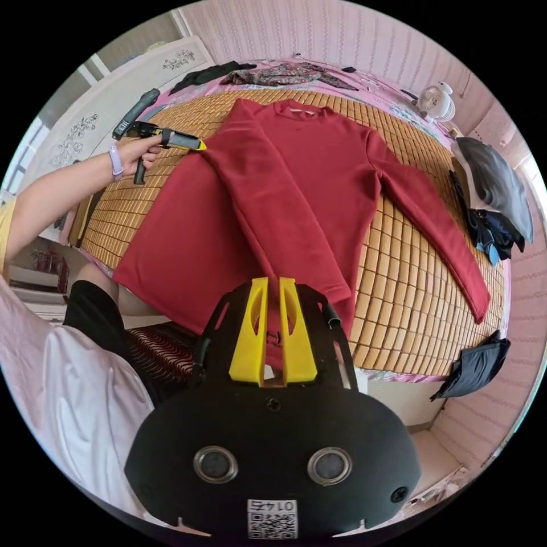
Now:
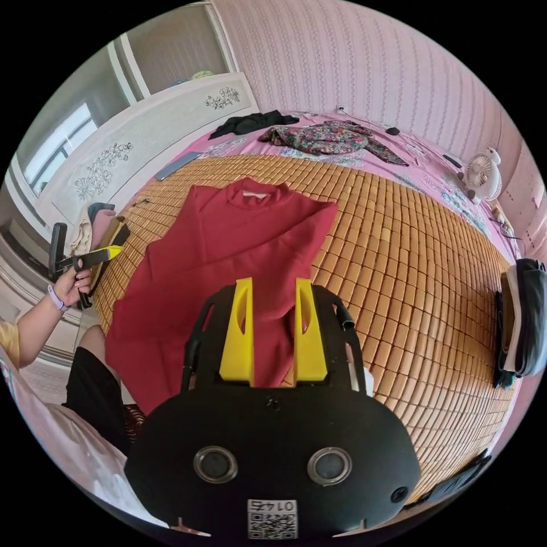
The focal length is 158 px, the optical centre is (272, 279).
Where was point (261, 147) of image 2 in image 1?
[224, 88]
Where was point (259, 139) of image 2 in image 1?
[221, 83]
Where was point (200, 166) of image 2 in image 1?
[168, 112]
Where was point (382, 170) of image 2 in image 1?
[333, 91]
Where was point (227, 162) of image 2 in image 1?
[194, 102]
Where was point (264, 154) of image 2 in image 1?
[228, 90]
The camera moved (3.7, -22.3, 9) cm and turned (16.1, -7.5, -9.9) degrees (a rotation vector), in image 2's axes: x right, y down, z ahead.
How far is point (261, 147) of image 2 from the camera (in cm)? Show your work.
Same point in image 1: (224, 88)
Lens distortion: too large to triangulate
Depth ~ 60.4 cm
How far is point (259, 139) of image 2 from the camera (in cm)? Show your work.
Same point in image 1: (221, 83)
Lens distortion: too large to triangulate
Depth ~ 65.7 cm
